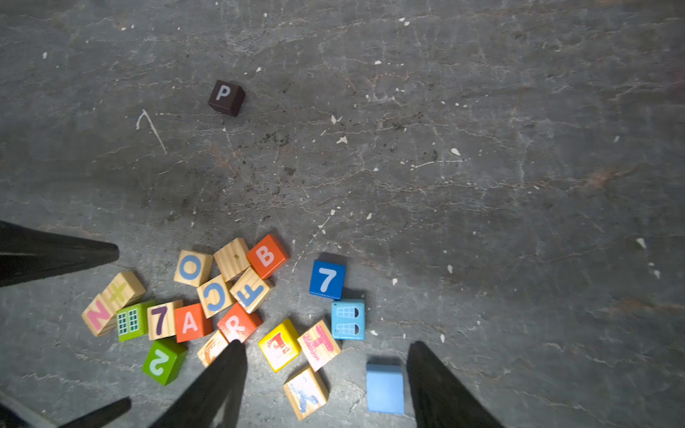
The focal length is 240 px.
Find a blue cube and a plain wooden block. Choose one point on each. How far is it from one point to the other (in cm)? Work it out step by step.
Blue cube: at (384, 378), depth ≈ 20.0 cm
Plain wooden block: at (193, 268), depth ≈ 24.1 cm
Offset in the image plane ≈ 19.7 cm
Depth offset = 24.1 - 20.0 = 4.1 cm
Total distance = √(offset in the image plane² + depth offset²) = √(19.7² + 4.1²) = 20.1 cm
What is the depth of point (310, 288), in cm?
22.1
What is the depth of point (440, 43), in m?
0.252
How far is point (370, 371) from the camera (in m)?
0.203
